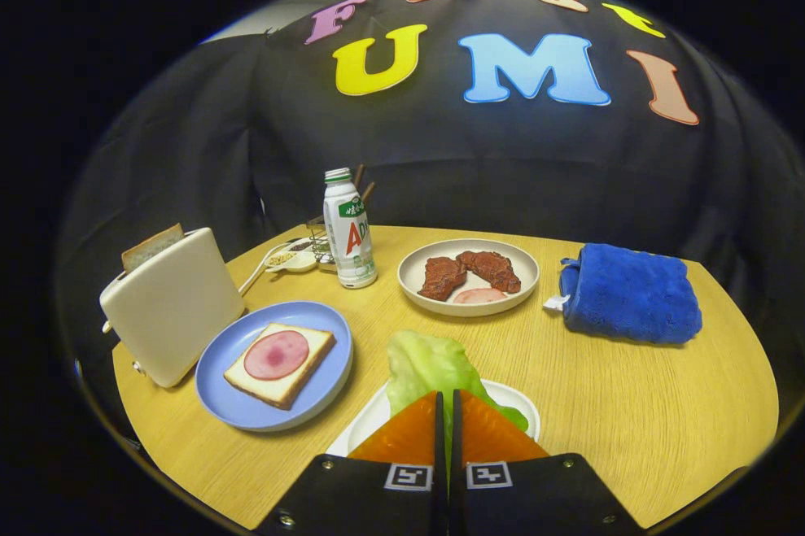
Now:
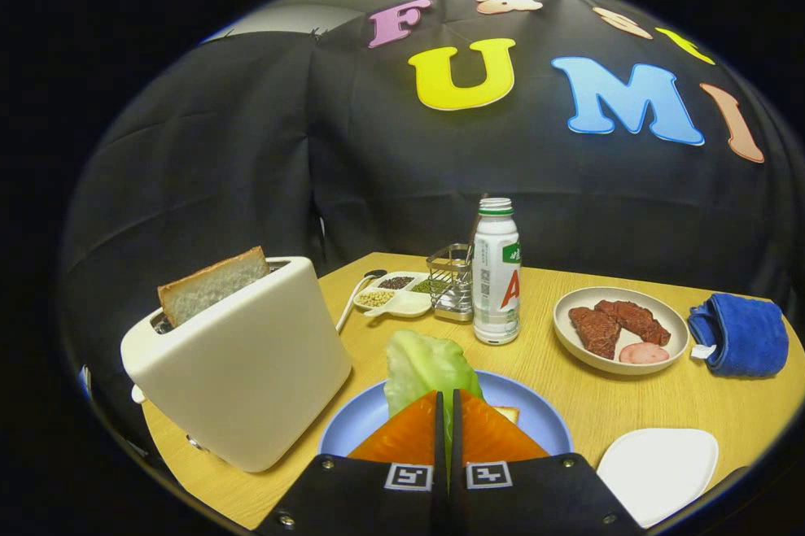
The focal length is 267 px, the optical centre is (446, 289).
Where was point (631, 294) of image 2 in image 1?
[497, 245]
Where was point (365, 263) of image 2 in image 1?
[291, 233]
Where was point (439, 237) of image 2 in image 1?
hidden
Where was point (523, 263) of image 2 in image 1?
[423, 227]
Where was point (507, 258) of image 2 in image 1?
[343, 213]
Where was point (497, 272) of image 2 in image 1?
[337, 225]
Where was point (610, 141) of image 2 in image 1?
[505, 108]
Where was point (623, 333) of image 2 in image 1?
[472, 279]
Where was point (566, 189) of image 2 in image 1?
[458, 156]
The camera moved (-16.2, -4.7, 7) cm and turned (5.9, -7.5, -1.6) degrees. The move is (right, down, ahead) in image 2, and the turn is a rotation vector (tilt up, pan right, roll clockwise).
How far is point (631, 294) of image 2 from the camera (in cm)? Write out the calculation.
In image 1: (497, 245)
Lens distortion: too large to triangulate
Depth ~ 37.9 cm
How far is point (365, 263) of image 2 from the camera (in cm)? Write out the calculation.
In image 1: (291, 233)
Lens distortion: too large to triangulate
Depth ~ 72.7 cm
